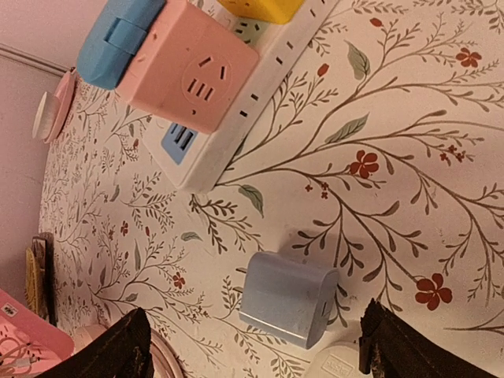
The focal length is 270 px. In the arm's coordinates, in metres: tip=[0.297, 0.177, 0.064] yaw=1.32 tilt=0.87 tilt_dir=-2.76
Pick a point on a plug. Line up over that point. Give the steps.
Plug: pixel (287, 298)
Where the gripper would land: (291, 309)
Error right in the image ≈ -0.002 m
Error up in the image ≈ 0.006 m
Image right, in the arm's axes = (cos(yaw), sin(yaw)) = (cos(1.32), sin(1.32)) = (0.248, 0.969)
Image up, in the arm's axes = (-sin(yaw), cos(yaw)) = (-0.969, 0.248)
Move = error right × image right + error up × image up = -0.002 × (0.248, 0.969) + 0.006 × (-0.969, 0.248) = (-0.006, 0.000) m
Goal = tip + move = (0.297, 0.177) + (-0.006, 0.000) = (0.291, 0.177) m
Length of the move = √((-0.006)² + 0.000²) = 0.006 m
Lined up to begin with (within 0.02 m)? 0.006 < 0.02, so yes
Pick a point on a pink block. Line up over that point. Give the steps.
Pink block: pixel (190, 70)
Where the gripper would land: (291, 309)
Error right in the image ≈ -0.029 m
Error up in the image ≈ 0.116 m
Image right, in the arm's axes = (cos(yaw), sin(yaw)) = (cos(1.32), sin(1.32)) = (0.248, 0.969)
Image up, in the arm's axes = (-sin(yaw), cos(yaw)) = (-0.969, 0.248)
Move = error right × image right + error up × image up = -0.029 × (0.248, 0.969) + 0.116 × (-0.969, 0.248) = (-0.120, 0.001) m
Goal = tip + move = (0.297, 0.177) + (-0.120, 0.001) = (0.177, 0.178) m
Length of the move = √((-0.120)² + 0.001²) = 0.120 m
Lined up to begin with (within 0.02 m)? 0.120 ≥ 0.02, so no
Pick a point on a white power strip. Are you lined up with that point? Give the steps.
White power strip: pixel (194, 173)
Where the gripper would land: (291, 309)
Error right in the image ≈ -0.066 m
Error up in the image ≈ 0.078 m
Image right, in the arm's axes = (cos(yaw), sin(yaw)) = (cos(1.32), sin(1.32)) = (0.248, 0.969)
Image up, in the arm's axes = (-sin(yaw), cos(yaw)) = (-0.969, 0.248)
Move = error right × image right + error up × image up = -0.066 × (0.248, 0.969) + 0.078 × (-0.969, 0.248) = (-0.092, -0.045) m
Goal = tip + move = (0.297, 0.177) + (-0.092, -0.045) = (0.205, 0.132) m
Length of the move = √((-0.092)² + (-0.045)²) = 0.102 m
Lined up (within 0.02 m)? 0.102 ≥ 0.02, so no
